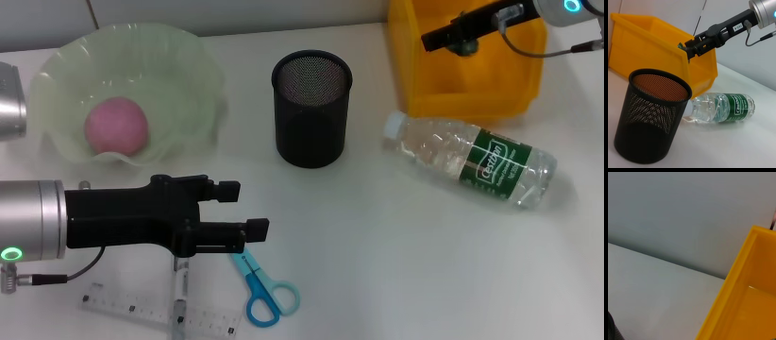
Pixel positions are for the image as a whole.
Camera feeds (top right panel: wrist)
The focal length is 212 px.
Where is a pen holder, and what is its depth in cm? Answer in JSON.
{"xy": [651, 119], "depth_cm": 26.7}
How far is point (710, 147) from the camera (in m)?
0.369
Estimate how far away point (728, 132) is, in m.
0.433
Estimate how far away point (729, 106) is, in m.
0.422
